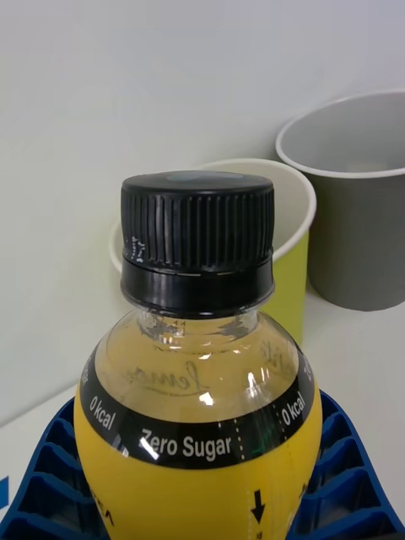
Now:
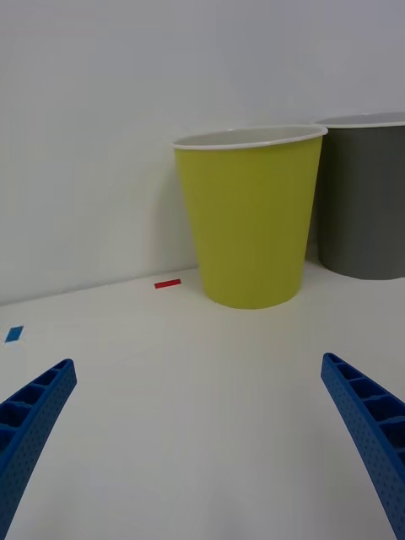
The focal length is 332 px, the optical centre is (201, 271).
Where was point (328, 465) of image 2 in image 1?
out of view
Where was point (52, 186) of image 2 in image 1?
out of view
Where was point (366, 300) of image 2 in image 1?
[378, 349]
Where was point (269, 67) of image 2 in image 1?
[208, 78]
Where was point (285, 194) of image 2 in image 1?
[277, 298]
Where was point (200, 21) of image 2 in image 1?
[94, 44]
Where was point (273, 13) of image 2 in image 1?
[197, 0]
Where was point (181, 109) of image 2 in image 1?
[106, 170]
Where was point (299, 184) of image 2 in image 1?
[291, 279]
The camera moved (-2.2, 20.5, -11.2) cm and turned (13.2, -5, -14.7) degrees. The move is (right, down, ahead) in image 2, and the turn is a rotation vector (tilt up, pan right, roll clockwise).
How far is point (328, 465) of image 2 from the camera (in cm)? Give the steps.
Match in image 1: out of view, so can't triangulate
Depth by eye ≈ 26.8 cm
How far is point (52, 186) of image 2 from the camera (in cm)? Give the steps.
Match in image 1: out of view, so can't triangulate
Depth by eye ≈ 50.7 cm
